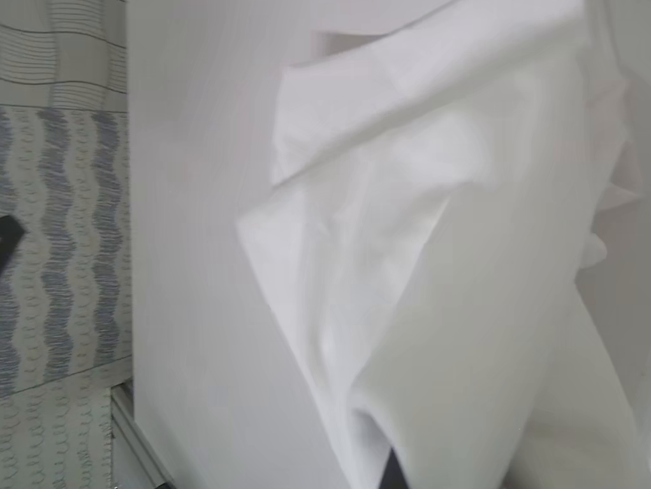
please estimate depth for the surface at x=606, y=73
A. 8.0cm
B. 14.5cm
B.
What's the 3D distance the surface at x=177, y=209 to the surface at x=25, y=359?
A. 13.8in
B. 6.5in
A.
